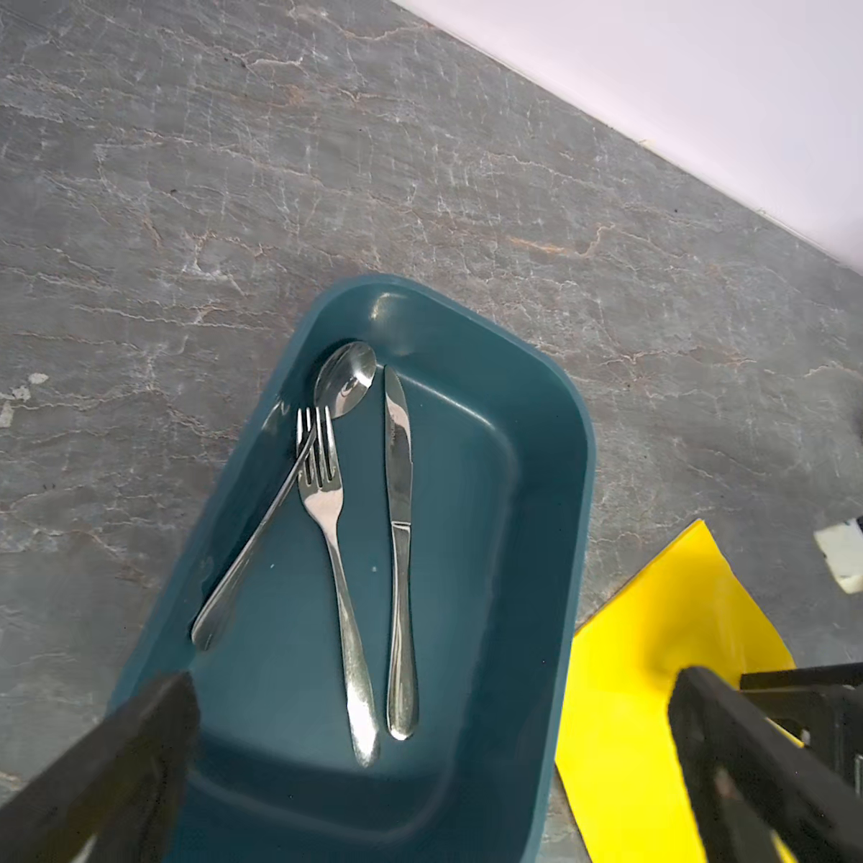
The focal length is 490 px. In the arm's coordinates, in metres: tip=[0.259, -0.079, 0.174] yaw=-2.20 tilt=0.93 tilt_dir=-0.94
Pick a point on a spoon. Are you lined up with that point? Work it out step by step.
Spoon: at (344, 375)
Where the gripper would land if it went straight down: (290, 670)
Offset right in the image ≈ 0.014 m
Offset up in the image ≈ 0.141 m
Image right, in the arm's axes = (cos(yaw), sin(yaw)) = (cos(-2.20), sin(-2.20)) = (-0.589, -0.808)
Image up, in the arm's axes = (-sin(yaw), cos(yaw)) = (0.808, -0.589)
Move = offset right · image right + offset up · image up = 0.014 · (-0.589, -0.808) + 0.141 · (0.808, -0.589) = (0.106, -0.094) m
Goal = tip + move = (0.259, -0.079) + (0.106, -0.094) = (0.365, -0.173) m
Length of the move = √(0.106² + (-0.094)²) = 0.142 m
Lined up (within 0.02 m)? 0.142 ≥ 0.02, so no
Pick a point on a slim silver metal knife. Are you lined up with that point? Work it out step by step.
Slim silver metal knife: at (402, 690)
Where the gripper would land if it went straight down: (290, 670)
Offset right in the image ≈ 0.056 m
Offset up in the image ≈ -0.010 m
Image right, in the arm's axes = (cos(yaw), sin(yaw)) = (cos(-2.20), sin(-2.20)) = (-0.589, -0.808)
Image up, in the arm's axes = (-sin(yaw), cos(yaw)) = (0.808, -0.589)
Move = offset right · image right + offset up · image up = 0.056 · (-0.589, -0.808) + (-0.010) · (0.808, -0.589) = (-0.041, -0.039) m
Goal = tip + move = (0.259, -0.079) + (-0.041, -0.039) = (0.218, -0.118) m
Length of the move = √((-0.041)² + (-0.039)²) = 0.057 m
Lined up (within 0.02 m)? 0.057 ≥ 0.02, so no
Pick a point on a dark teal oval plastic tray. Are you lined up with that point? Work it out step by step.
Dark teal oval plastic tray: at (282, 798)
Where the gripper would land if it went straight down: (290, 670)
Offset right in the image ≈ 0.000 m
Offset up in the image ≈ -0.047 m
Image right, in the arm's axes = (cos(yaw), sin(yaw)) = (cos(-2.20), sin(-2.20)) = (-0.589, -0.808)
Image up, in the arm's axes = (-sin(yaw), cos(yaw)) = (0.808, -0.589)
Move = offset right · image right + offset up · image up = 0.000 · (-0.589, -0.808) + (-0.047) · (0.808, -0.589) = (-0.038, 0.028) m
Goal = tip + move = (0.259, -0.079) + (-0.038, 0.028) = (0.221, -0.051) m
Length of the move = √((-0.038)² + 0.028²) = 0.047 m
Lined up (within 0.02 m)? 0.047 ≥ 0.02, so no
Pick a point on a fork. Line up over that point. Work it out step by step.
Fork: at (321, 477)
Where the gripper would land if it went straight down: (290, 670)
Offset right in the image ≈ 0.007 m
Offset up in the image ≈ 0.089 m
Image right, in the arm's axes = (cos(yaw), sin(yaw)) = (cos(-2.20), sin(-2.20)) = (-0.589, -0.808)
Image up, in the arm's axes = (-sin(yaw), cos(yaw)) = (0.808, -0.589)
Move = offset right · image right + offset up · image up = 0.007 · (-0.589, -0.808) + 0.089 · (0.808, -0.589) = (0.068, -0.058) m
Goal = tip + move = (0.259, -0.079) + (0.068, -0.058) = (0.327, -0.137) m
Length of the move = √(0.068² + (-0.058)²) = 0.089 m
Already lined up (within 0.02 m)? 0.089 ≥ 0.02, so no
